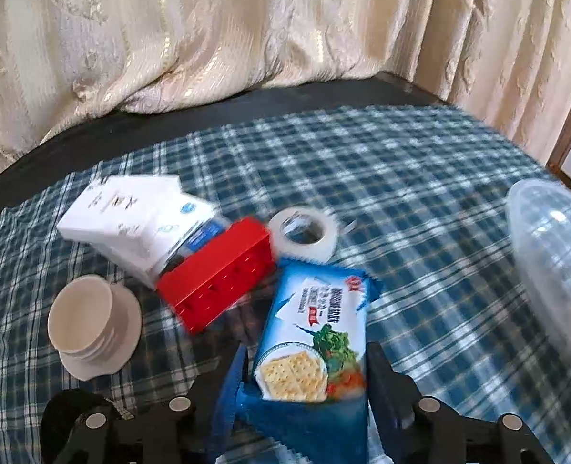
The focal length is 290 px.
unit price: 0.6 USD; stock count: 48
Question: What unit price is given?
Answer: 0.6 USD

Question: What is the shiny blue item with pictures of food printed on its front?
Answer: a food packet

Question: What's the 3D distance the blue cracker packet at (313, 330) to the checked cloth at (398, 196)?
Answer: around 6 inches

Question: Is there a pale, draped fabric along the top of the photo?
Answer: yes, there is

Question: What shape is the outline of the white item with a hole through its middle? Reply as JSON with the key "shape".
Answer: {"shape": "round"}

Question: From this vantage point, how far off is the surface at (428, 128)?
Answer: around 13 inches

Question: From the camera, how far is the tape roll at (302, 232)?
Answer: around 8 inches

